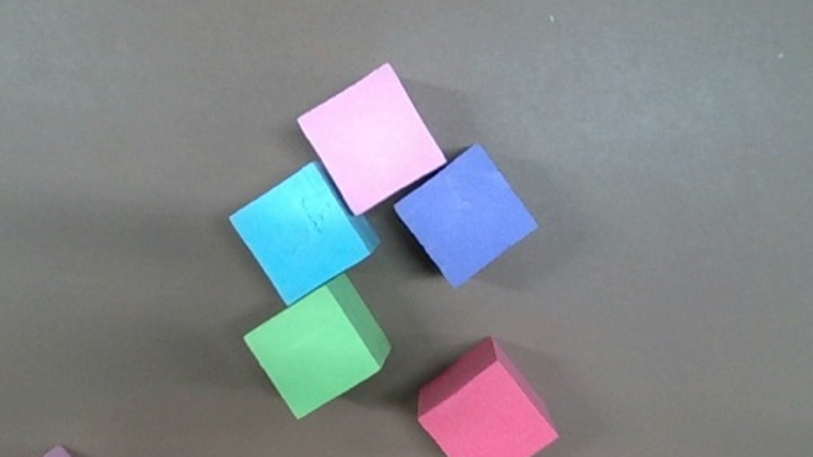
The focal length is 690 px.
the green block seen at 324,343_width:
7.3 cm
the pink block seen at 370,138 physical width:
5.8 cm
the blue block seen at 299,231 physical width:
6.0 cm
